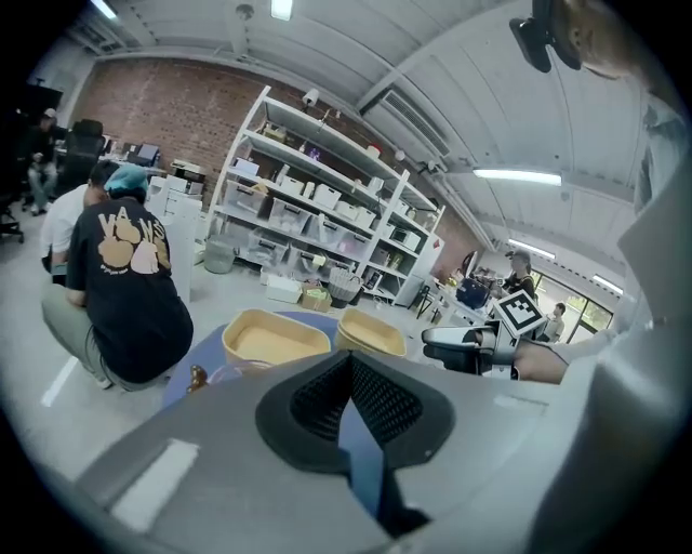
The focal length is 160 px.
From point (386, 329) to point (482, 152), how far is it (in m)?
2.898

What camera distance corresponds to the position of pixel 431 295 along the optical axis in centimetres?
301.2

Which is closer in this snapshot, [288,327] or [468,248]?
[288,327]

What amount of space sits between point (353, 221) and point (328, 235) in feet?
1.242

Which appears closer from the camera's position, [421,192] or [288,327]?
[288,327]

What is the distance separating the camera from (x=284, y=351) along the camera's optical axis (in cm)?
26.0

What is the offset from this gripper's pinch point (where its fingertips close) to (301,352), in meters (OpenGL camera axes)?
(-0.096, -0.090, -0.163)

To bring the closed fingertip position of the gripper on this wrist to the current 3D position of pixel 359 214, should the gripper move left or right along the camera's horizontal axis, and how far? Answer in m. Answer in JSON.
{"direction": "right", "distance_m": 0.118}

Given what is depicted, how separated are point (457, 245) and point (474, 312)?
11.287 feet

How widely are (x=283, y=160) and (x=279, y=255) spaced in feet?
4.316

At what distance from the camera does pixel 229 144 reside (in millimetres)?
1521

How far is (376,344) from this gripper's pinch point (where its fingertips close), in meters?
0.326

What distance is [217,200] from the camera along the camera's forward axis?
4.444 ft

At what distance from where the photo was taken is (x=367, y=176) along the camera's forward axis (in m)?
2.332

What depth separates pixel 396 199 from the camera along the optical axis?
6.698 feet

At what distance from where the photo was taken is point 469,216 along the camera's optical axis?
10.570ft

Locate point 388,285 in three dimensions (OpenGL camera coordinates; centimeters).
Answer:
(74.8, -22.4, -306.2)

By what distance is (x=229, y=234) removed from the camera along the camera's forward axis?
194.6 centimetres

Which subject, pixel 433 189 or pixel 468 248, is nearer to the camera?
pixel 433 189

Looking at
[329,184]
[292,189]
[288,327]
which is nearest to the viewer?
[288,327]

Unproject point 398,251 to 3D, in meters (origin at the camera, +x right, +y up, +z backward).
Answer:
(0.895, 0.401, -2.906)

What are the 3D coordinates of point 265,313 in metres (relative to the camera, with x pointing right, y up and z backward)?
(-0.154, -0.073, -0.276)

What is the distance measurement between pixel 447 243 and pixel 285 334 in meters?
4.299

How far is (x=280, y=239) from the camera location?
1771 mm

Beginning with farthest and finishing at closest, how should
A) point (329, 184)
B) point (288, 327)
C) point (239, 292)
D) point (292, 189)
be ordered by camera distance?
point (329, 184) > point (292, 189) > point (239, 292) > point (288, 327)

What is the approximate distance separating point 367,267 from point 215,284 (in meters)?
2.121

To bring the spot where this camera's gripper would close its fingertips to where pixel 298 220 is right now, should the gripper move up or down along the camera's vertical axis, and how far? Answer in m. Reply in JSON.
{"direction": "up", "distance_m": 0.620}
